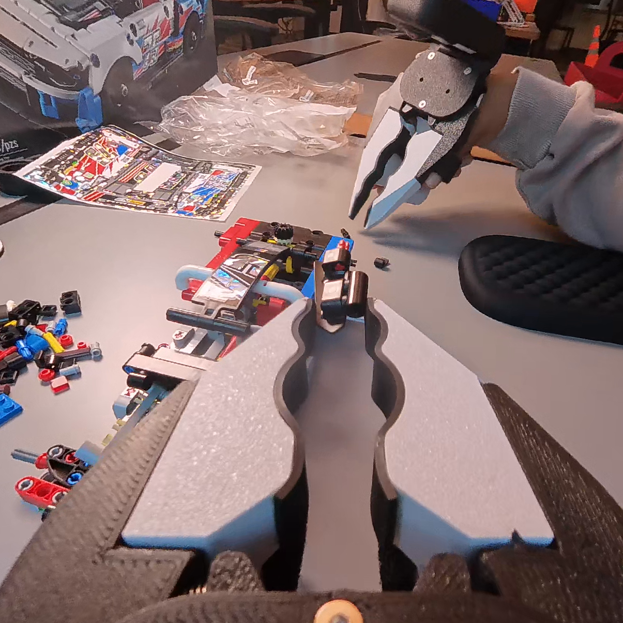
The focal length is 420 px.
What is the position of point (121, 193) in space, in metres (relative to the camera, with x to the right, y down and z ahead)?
(-0.194, -0.119, 0.463)

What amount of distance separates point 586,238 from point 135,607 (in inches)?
18.41

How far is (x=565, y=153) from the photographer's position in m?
0.380

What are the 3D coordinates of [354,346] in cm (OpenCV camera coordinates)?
(3.2, 2.6, 28.8)

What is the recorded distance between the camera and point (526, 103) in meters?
0.377

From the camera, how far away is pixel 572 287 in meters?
0.321

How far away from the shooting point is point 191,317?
0.203m

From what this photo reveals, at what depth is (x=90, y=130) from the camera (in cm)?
54.7

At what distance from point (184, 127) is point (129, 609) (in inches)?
21.58

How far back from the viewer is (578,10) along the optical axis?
5.036 metres

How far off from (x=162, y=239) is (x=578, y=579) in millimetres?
393

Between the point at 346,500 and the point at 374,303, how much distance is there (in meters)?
0.117

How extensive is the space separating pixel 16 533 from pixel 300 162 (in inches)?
19.68

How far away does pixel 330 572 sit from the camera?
0.170 meters

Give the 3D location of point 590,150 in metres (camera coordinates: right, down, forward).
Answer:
(0.255, -0.144, 0.371)

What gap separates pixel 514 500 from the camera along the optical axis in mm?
65

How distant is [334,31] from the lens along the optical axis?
13.385 feet
